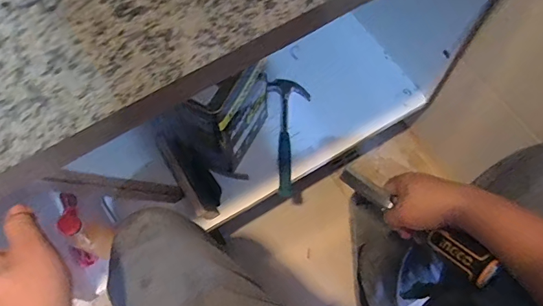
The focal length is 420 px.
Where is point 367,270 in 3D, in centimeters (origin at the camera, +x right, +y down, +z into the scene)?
(18.7, 23.2, 81.9)

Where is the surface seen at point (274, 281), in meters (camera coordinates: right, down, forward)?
(0.006, 0.288, 0.919)

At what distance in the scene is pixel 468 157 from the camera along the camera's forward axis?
87.3cm

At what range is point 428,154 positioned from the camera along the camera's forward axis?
0.996 metres

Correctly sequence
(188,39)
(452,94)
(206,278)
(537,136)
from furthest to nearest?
(452,94), (537,136), (206,278), (188,39)

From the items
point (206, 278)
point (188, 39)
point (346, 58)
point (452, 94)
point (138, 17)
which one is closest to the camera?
point (138, 17)

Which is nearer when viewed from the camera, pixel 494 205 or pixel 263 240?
pixel 494 205

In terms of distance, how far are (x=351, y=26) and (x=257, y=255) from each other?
20.73 inches

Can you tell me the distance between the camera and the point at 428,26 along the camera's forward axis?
0.775 m

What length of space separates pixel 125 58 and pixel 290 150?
1.911 feet

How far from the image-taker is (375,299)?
0.793m

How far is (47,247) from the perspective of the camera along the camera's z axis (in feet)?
1.072

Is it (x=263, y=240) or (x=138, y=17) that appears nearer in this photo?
(x=138, y=17)

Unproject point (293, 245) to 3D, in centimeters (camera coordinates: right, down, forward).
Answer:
(4.8, 21.0, 93.8)

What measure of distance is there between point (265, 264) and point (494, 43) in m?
0.608

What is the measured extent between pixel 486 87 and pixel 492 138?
0.107 metres

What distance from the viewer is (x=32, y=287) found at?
30.4 centimetres

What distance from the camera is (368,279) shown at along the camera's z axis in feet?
2.660

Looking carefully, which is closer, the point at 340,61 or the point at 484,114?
the point at 484,114

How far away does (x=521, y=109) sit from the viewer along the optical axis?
73.4cm

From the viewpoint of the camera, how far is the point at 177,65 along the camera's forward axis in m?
0.323

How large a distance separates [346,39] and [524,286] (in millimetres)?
617

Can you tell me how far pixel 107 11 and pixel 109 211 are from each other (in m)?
0.610
